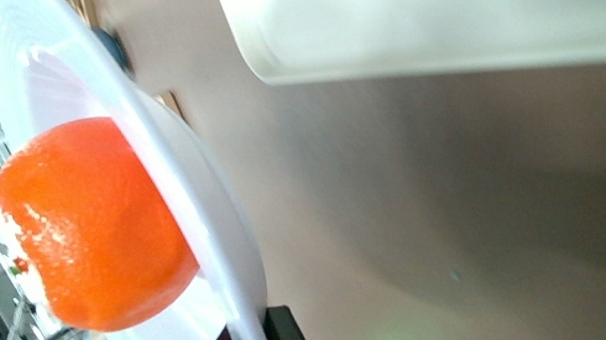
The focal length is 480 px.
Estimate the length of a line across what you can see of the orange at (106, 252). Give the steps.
True size ≈ 7.0 cm
Edge pixels: (35, 137), (147, 318)
Apparent size = √((147 - 35)² + (318 - 137)²) = 213 px
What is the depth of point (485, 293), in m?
0.271
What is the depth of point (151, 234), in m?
0.148
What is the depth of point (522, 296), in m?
0.245
